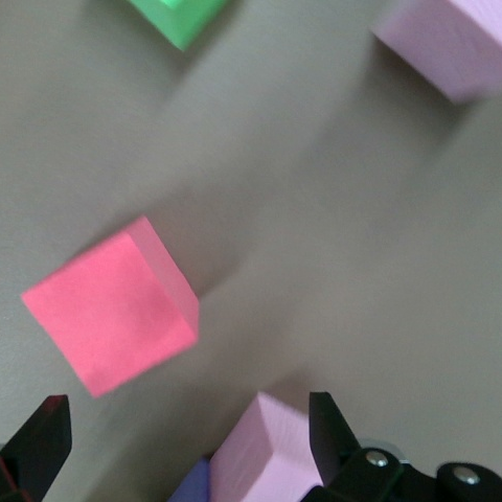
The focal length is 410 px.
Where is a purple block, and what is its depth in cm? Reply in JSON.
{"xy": [476, 47], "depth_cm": 17.4}
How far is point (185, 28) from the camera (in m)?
0.20
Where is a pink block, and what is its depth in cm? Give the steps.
Position in the image: (117, 309)
Edges: (82, 255), (151, 365)
Size in pixels = √((151 − 82)² + (365 − 255)²) = 130 px
Physical size ≈ 6.2 cm
Depth = focal length × physical size / size in pixels = 410 × 6.2 / 130 = 19.6 cm
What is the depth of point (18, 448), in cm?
11.4
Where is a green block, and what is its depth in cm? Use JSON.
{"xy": [180, 20], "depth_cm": 18.5}
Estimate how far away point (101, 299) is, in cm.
18.6
